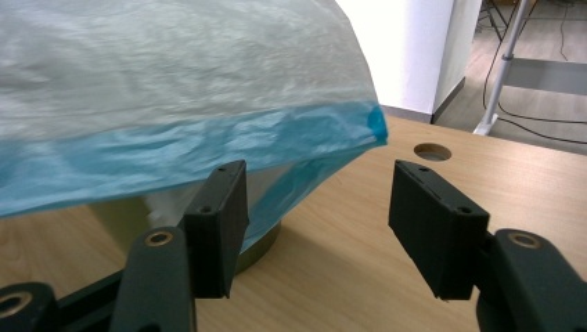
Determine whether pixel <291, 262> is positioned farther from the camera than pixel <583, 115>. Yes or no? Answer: No.
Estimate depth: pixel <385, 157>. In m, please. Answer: 0.417
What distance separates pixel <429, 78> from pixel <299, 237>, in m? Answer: 1.650
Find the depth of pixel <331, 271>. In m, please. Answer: 0.268
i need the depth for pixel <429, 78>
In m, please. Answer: 1.664
